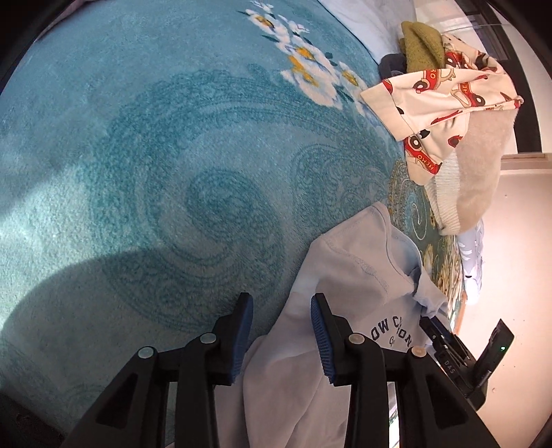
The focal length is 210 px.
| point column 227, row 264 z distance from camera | 12 centimeters |
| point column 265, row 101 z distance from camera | 13 centimeters |
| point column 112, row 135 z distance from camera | 8 centimeters |
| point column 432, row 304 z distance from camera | 23 centimeters |
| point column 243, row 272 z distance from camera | 12 centimeters |
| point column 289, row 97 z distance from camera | 15 centimeters |
